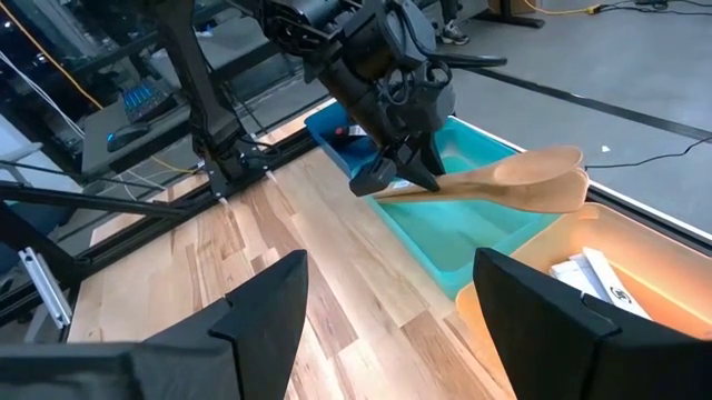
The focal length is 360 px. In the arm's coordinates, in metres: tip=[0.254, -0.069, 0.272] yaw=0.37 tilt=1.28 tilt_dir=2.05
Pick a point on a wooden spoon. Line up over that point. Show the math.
Wooden spoon: pixel (554, 196)
Spot straight below the gripper: below the image
Gap right in the image ≈ 0.126 m
Gap up in the image ≈ 0.222 m
Image right, in the arm's axes = (cos(yaw), sin(yaw)) = (cos(0.37), sin(0.37)) = (0.932, 0.362)
Image up, in the arm's axes = (-sin(yaw), cos(yaw)) = (-0.362, 0.932)
Move = gap right · image right + gap up · image up = 0.126 · (0.932, 0.362) + 0.222 · (-0.362, 0.932) = (0.037, 0.253) m
Target = tip + move = (0.254, -0.069) + (0.037, 0.253) = (0.291, 0.184) m
Distance to move = √(0.037² + 0.253²) = 0.256 m
Already lined up (within 0.02 m)? 0.256 ≥ 0.02, so no
